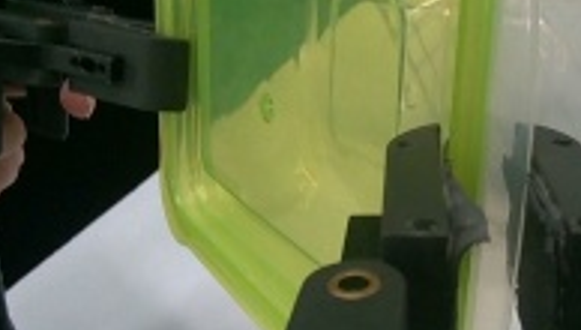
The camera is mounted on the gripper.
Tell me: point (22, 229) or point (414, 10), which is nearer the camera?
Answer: Point (414, 10).
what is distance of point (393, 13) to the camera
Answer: Approximately 161 millimeters.
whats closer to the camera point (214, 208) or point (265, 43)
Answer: Point (265, 43).
